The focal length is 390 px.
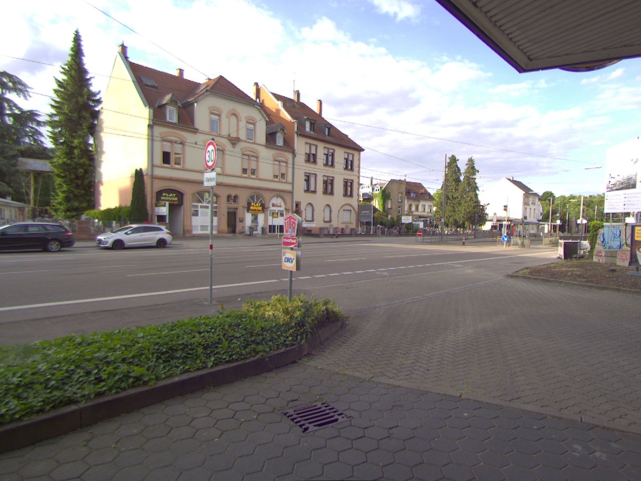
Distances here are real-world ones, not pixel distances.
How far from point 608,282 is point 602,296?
1.27m

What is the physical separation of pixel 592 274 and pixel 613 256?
7.33 metres

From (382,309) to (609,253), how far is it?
51.8 ft

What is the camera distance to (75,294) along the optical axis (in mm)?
9312

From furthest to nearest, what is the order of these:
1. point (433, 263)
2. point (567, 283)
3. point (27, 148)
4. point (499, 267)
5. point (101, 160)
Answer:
point (27, 148)
point (101, 160)
point (433, 263)
point (499, 267)
point (567, 283)

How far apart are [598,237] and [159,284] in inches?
868

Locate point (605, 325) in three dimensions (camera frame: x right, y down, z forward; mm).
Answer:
(4637, 1334, 6171)

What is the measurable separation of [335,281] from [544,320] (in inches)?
259

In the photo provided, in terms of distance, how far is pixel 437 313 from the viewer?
761cm

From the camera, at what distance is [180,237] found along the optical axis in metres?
32.1

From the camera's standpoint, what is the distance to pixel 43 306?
821 cm

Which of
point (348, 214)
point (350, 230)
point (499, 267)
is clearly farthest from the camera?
point (348, 214)

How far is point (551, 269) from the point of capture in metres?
12.8

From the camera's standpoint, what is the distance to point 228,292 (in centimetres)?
948

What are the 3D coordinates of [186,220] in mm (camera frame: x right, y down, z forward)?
(-11952, -1723, 35998)

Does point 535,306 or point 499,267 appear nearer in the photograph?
point 535,306

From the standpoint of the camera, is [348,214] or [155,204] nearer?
[155,204]

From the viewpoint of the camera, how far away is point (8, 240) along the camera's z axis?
2067 cm

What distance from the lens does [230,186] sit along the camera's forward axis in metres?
39.2

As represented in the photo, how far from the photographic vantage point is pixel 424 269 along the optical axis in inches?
619

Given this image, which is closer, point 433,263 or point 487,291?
point 487,291

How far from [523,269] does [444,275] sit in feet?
9.28

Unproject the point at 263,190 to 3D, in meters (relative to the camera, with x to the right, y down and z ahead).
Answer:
(-5.94, -5.02, 42.13)
